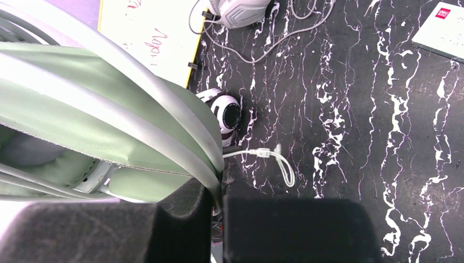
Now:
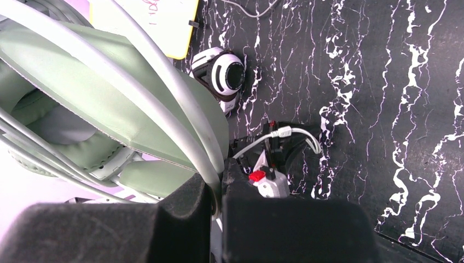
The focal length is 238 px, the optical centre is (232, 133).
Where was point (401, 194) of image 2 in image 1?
[394, 234]
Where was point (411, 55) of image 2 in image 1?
[393, 103]
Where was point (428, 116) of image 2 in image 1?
[413, 160]
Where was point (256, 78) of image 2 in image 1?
[252, 118]
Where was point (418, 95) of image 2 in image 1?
[402, 140]
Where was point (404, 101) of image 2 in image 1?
[390, 144]
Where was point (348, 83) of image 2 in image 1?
[338, 126]
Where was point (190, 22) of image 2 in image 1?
[189, 64]
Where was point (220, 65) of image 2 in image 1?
[218, 106]
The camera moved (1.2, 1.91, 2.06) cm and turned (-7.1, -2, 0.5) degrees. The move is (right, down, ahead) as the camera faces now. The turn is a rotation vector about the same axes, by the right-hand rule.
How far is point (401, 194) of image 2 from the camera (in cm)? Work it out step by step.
Match in image 1: (394, 234)
Lens distortion: small
With the camera's turn undone = (394, 234) rotated by (7.1, 2, -0.5) degrees = (400, 201)
Shift in y = 201 - 194 = 7 px, too small to triangulate
Depth ≈ 40.2 cm
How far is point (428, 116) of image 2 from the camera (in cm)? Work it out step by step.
Match in image 1: (413, 160)
Lens distortion: small
With the camera's turn undone = (413, 160) rotated by (7.1, 2, -0.5) degrees = (425, 129)
Shift in y = 129 - 116 = 13 px
Pixels from centre = 129 - 133 = -4 px
Depth = (focal length * move down - pixels from centre * move ahead) / shift = (238 * 1.91 - (-4) * 2.06) / 13 = (454.58 - (-8.24)) / 13 = 462.82 / 13 = 35.6 cm
